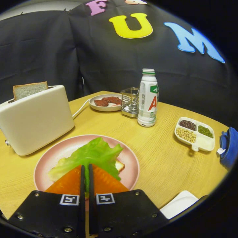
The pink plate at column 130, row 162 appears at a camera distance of 20.4 cm.
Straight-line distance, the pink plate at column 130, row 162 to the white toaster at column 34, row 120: 24.7 cm.
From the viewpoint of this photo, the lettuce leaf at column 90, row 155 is 14.5 cm away.
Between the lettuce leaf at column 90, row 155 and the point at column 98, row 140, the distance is 4.1 cm.
